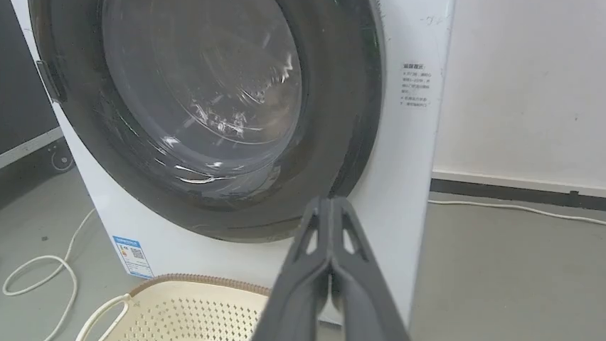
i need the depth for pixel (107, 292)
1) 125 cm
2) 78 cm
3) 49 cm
2

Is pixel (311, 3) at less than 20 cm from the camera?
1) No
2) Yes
1

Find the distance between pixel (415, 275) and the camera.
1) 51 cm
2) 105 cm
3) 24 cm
1

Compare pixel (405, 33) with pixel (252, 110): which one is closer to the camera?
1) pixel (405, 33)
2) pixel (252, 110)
1

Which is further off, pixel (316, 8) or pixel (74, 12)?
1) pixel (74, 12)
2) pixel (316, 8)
1

